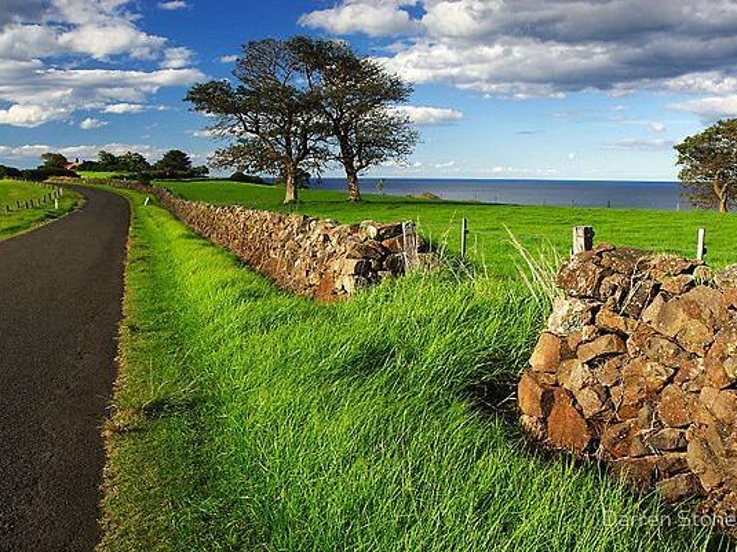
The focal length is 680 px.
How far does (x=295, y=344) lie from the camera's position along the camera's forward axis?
24.9 feet

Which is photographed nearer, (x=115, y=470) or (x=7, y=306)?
(x=115, y=470)

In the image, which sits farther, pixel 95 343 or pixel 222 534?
pixel 95 343

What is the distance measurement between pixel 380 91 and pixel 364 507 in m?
55.0

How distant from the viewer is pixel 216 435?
6.40 m

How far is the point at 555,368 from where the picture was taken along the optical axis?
20.5 ft

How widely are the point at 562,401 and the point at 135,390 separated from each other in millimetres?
4860

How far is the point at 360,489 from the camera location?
4.63m

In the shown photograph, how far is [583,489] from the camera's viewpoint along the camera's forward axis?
463cm

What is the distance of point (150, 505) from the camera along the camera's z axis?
5.17 m

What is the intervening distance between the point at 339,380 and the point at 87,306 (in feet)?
27.8

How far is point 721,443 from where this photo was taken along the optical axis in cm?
481

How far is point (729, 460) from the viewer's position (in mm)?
4733

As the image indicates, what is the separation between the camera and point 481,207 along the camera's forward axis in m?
58.4

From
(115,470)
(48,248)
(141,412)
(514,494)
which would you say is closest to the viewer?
(514,494)

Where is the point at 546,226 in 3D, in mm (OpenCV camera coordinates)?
(9462, -2643, 36285)

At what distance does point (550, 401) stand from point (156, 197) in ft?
216

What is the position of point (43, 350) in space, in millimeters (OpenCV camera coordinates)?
(-4781, 1094, 9870)

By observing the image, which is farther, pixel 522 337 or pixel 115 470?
pixel 522 337

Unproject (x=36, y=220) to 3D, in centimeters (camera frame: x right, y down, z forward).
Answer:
(-1935, -321, 3910)

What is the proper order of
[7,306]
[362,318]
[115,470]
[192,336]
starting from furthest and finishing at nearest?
[7,306] → [192,336] → [362,318] → [115,470]

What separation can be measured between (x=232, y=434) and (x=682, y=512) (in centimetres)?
376

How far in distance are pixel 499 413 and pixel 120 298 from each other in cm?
992
